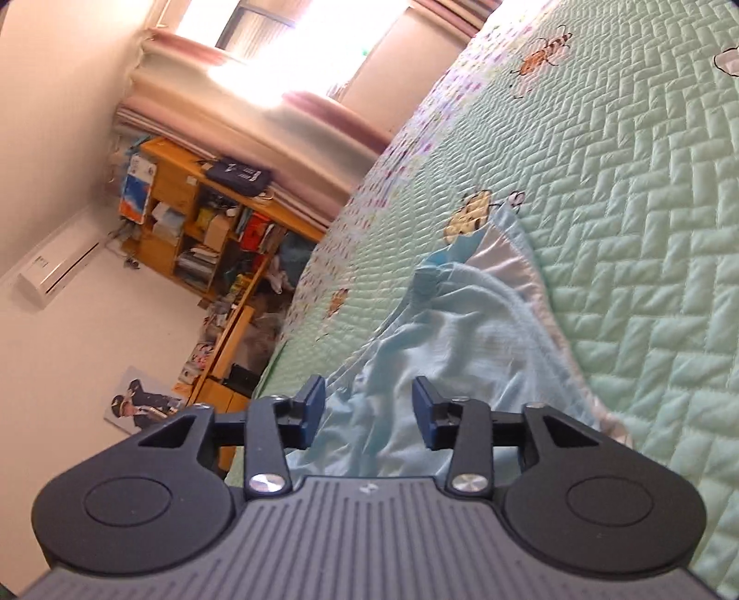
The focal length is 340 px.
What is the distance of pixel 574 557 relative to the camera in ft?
0.108

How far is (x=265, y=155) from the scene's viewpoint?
206.5 centimetres

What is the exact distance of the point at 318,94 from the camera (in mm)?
1844

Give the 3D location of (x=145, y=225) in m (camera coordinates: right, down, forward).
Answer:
(-1.679, -0.563, 2.128)

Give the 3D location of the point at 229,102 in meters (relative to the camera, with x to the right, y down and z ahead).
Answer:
(-0.947, -1.328, 1.892)

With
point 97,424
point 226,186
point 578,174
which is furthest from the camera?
point 226,186

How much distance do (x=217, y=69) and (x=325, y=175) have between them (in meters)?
1.086

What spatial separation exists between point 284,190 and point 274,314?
2.755 ft

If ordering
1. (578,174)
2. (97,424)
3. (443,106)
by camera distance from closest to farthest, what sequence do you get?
(578,174), (443,106), (97,424)

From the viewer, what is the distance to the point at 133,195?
196.3 centimetres

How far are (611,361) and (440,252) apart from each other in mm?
214

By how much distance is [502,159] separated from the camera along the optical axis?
32.7 cm

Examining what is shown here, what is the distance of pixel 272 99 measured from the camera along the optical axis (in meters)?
1.884

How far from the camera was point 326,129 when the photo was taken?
1.965 m

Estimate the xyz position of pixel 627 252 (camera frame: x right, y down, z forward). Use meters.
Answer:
(0.132, -0.025, 0.141)

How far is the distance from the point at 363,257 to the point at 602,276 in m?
0.535

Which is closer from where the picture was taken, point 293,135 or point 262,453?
point 262,453

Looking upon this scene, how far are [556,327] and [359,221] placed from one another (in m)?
0.890

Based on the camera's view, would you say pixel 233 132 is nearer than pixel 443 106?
No

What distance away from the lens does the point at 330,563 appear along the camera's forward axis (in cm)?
3.7

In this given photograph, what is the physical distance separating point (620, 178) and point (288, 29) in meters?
3.084

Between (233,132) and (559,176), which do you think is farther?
(233,132)

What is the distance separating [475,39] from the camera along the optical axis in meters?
0.950
